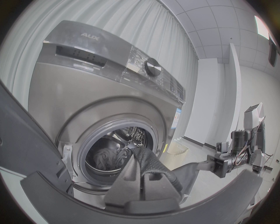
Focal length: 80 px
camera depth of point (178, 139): 79 inches.
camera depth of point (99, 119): 7 inches.
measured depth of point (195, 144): 74 inches.
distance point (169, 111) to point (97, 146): 20 inches.
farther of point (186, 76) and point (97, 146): Point (186, 76).
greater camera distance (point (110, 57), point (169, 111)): Point (169, 111).
